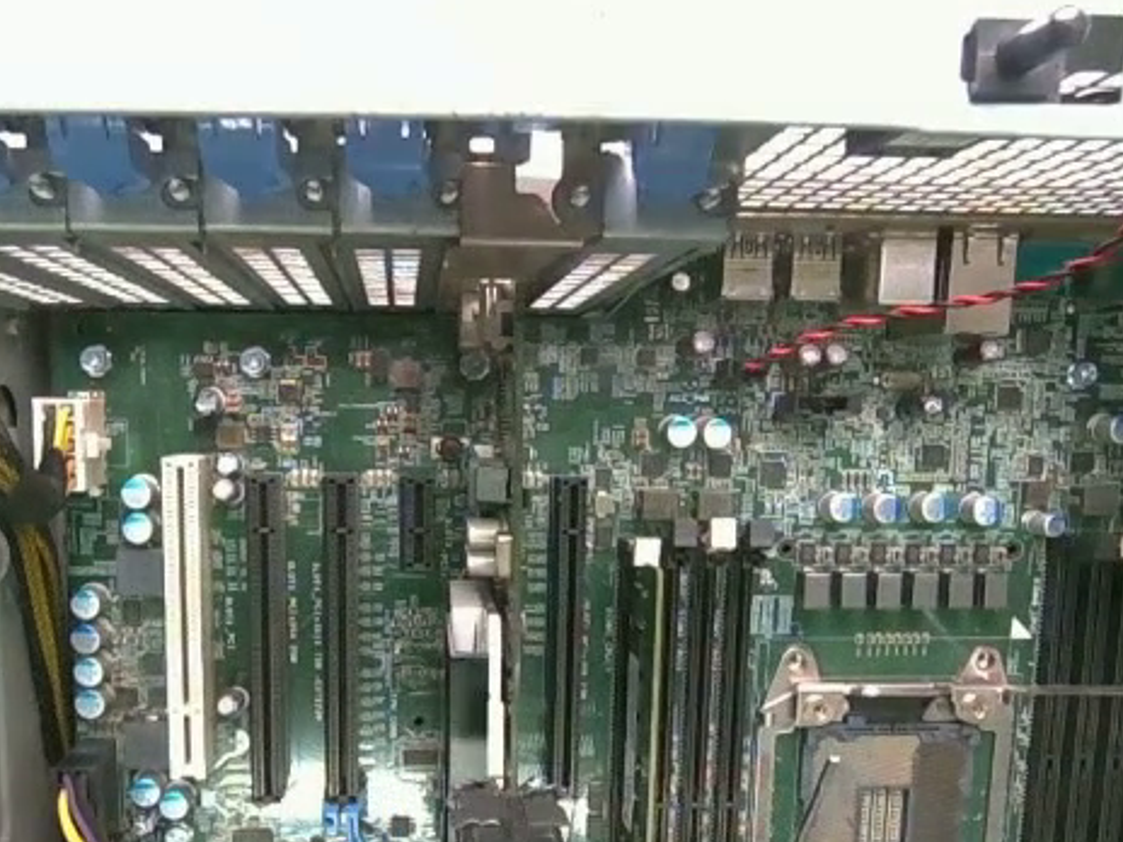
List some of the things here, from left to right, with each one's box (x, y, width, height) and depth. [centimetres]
blue plastic clip: [46, 114, 106, 82], 13.1 cm
white expansion slot: [160, 455, 55, 327], 24.2 cm
blue plastic clip: [196, 119, 97, 82], 13.2 cm
black RAM slot: [244, 474, 46, 327], 25.4 cm
black expansion slot: [319, 474, 42, 327], 25.3 cm
blue plastic clip: [344, 119, 87, 82], 13.3 cm
black RAM slot: [397, 477, 39, 94], 25.5 cm
black RAM slot: [545, 477, 43, 314], 25.5 cm
blue plastic clip: [632, 123, 87, 85], 13.5 cm

